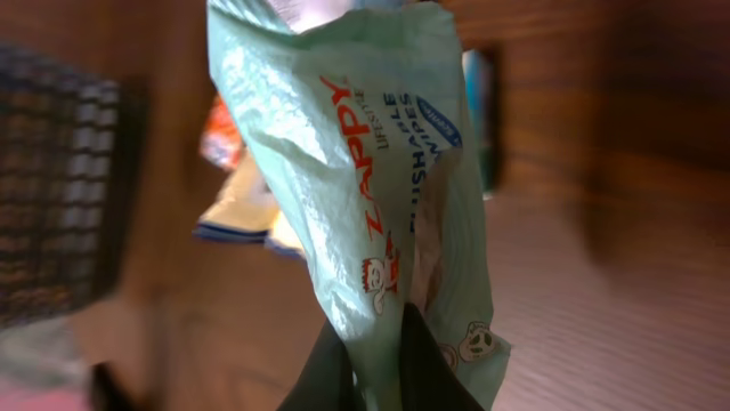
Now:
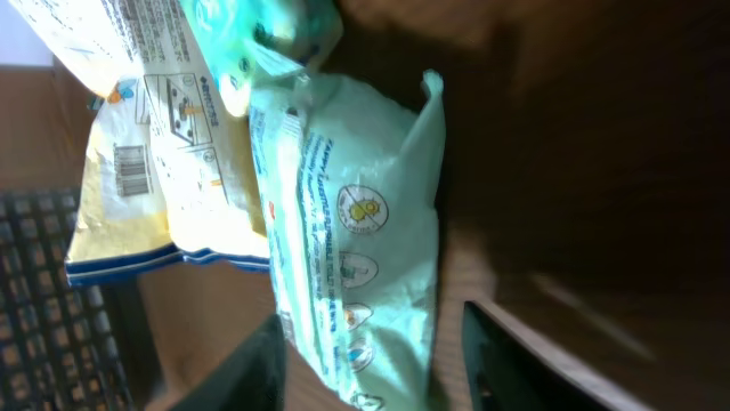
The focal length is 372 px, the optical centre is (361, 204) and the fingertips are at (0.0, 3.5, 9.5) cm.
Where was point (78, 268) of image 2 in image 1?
[208, 225]
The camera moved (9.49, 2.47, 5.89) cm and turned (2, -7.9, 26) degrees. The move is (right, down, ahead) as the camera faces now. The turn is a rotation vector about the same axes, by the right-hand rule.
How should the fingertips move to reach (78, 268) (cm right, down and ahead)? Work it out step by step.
In image 1: (208, 225)
Lens distortion: small
Without the rotation = (208, 225) rotated by (-2, 7.9, -26) degrees = (289, 288)
Shift in x = 289 - 78 = 211 px
Pixels from centre = 289 - 361 = -72 px
Depth = (focal length × move right - pixels from centre × move ahead) / shift = (372 × 9.49 - (-72) × 5.89) / 211 = (3530.28 - (-424.08)) / 211 = 3954.36 / 211 = 18.7 cm
Right of the camera ≈ -14.5 cm
Down from the camera ≈ 3.3 cm
From the fingertips = (right, down, depth) - fingertips = (-14.5, 3.3, 18.7) - (0.0, 3.5, 9.5) = (-14.5, -0.2, 9.2) cm
If I closed now, would that point be between the fingertips? no
